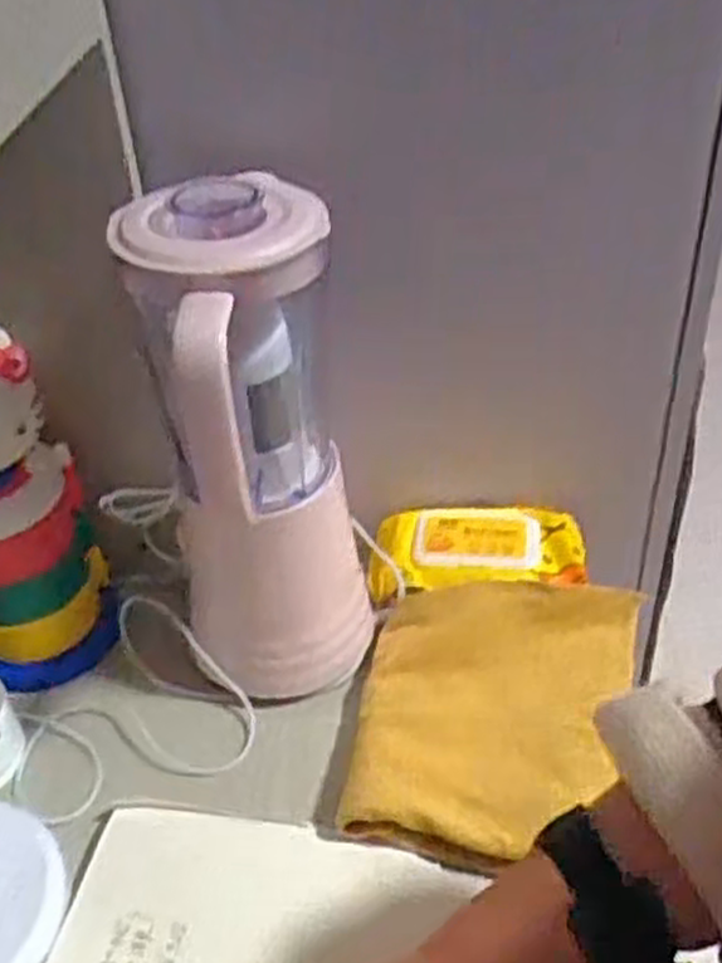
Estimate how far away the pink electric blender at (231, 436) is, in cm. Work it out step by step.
Edge pixels: (210, 174), (323, 691)
True span ~ 34.3 cm
Span in the image = sqrt((323 - 210)**2 + (691 - 174)**2) = 529 px
Focal length ~ 980 px
Distance = focal length * true span / span in the image = 980 * 34.3 / 529 = 63.5 cm
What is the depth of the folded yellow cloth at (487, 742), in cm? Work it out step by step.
Edge pixels: (361, 688), (631, 686)
True span ~ 18.2 cm
Span in the image = sqrt((631 - 361)**2 + (688 - 686)**2) = 270 px
Distance = focal length * true span / span in the image = 980 * 18.2 / 270 = 66.1 cm
